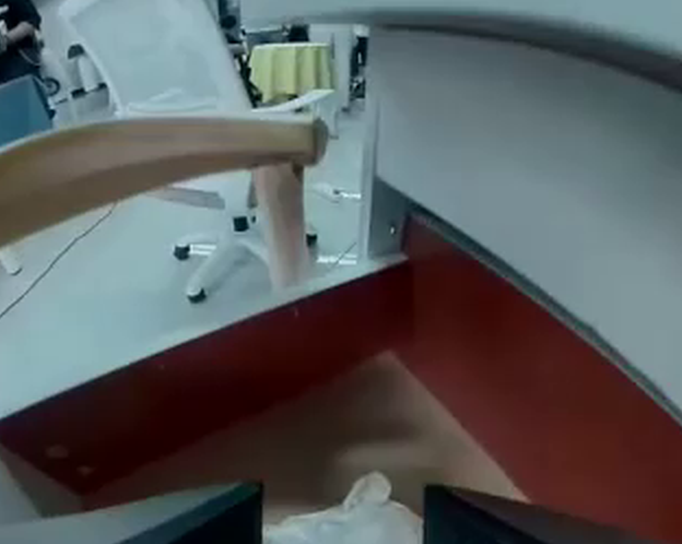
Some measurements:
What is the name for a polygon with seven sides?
A heptagon

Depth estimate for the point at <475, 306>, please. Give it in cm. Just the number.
18.2

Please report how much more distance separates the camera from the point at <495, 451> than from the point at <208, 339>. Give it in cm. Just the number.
2.7

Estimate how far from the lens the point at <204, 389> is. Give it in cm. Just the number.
18.3

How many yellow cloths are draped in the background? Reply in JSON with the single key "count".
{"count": 1}

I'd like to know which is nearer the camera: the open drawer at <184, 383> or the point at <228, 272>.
open drawer at <184, 383>

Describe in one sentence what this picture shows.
A close view into an open drawer with red inner sides and a crumpled white item inside, with a curved wooden piece above it and a white swivel chair on the pale floor beyond.

